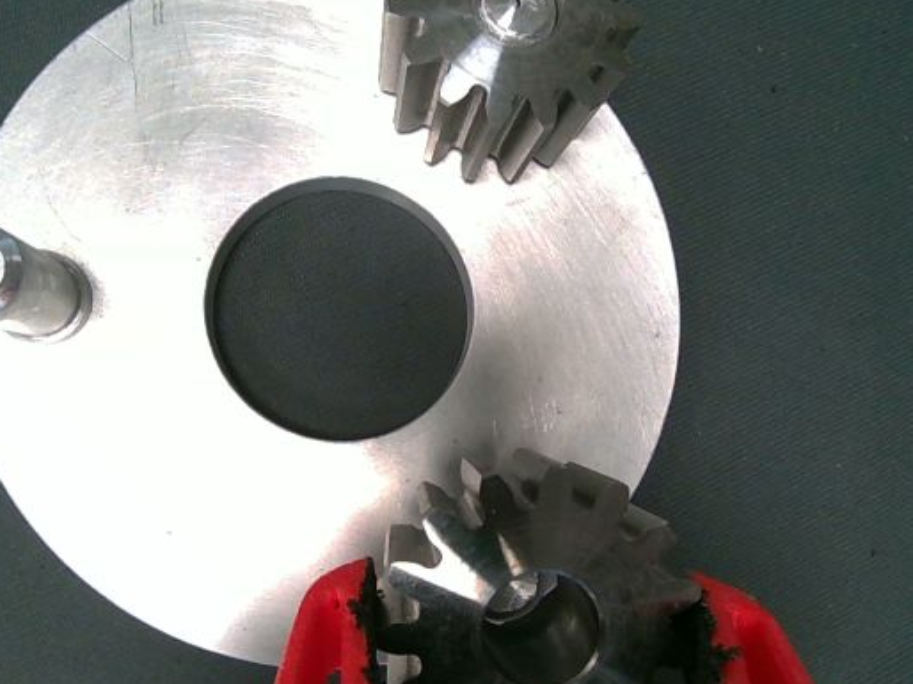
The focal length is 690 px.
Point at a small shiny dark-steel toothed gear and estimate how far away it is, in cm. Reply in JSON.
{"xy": [505, 71], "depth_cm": 10.6}
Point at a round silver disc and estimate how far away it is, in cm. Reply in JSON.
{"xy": [196, 105], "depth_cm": 12.6}
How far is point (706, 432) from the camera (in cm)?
14.8
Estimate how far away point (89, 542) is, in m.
0.123
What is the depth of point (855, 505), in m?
0.153
